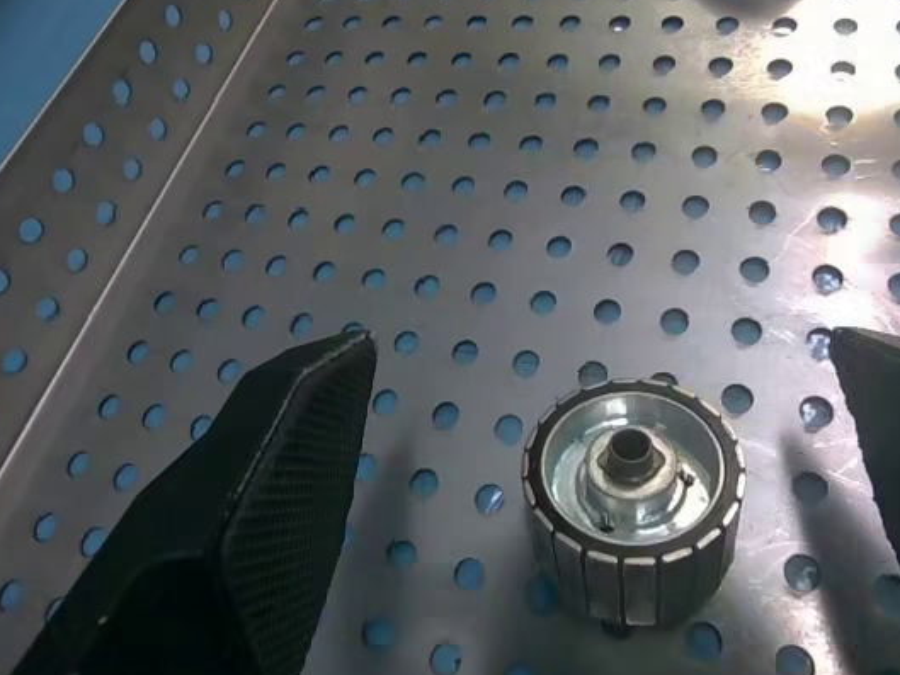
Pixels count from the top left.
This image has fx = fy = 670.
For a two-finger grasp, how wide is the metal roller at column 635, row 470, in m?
Looks like 0.034m.

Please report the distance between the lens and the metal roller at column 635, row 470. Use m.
It's 0.106m away.

